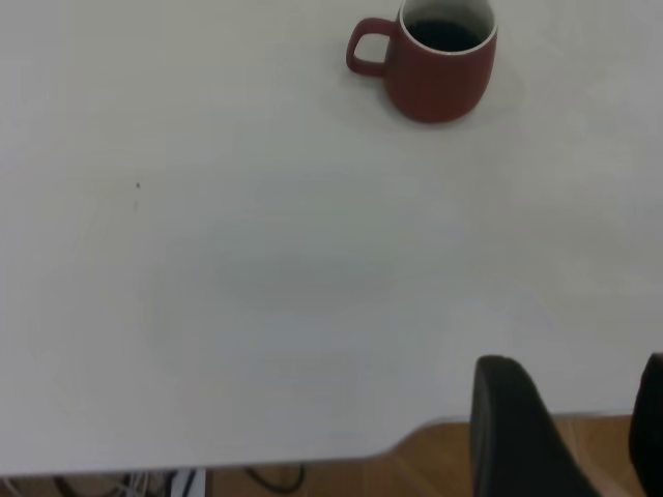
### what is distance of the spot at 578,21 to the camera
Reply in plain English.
Depth: 62.9 cm.

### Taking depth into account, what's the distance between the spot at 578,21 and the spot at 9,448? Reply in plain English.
I get 62.1 cm.

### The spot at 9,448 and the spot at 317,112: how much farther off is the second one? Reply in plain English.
It's 12.6 cm deeper.

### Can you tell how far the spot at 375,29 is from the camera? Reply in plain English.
53.3 cm, roughly.

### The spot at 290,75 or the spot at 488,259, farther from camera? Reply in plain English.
the spot at 290,75

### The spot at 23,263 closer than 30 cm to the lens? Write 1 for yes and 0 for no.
0

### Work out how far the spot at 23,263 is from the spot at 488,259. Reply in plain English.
37.5 cm

